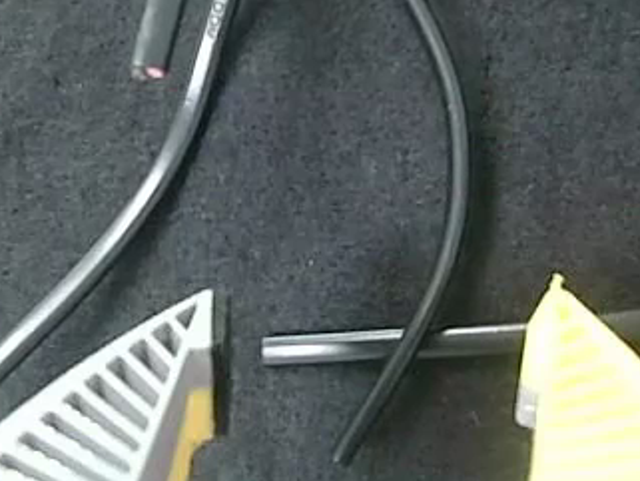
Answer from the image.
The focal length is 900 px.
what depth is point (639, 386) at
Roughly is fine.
0.10 m or so.

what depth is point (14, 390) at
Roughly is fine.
0.16 m or so.

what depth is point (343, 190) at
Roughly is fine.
0.15 m or so.

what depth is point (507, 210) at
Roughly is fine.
0.15 m or so.

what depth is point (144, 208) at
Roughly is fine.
0.15 m or so.

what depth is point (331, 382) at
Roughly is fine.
0.15 m or so.

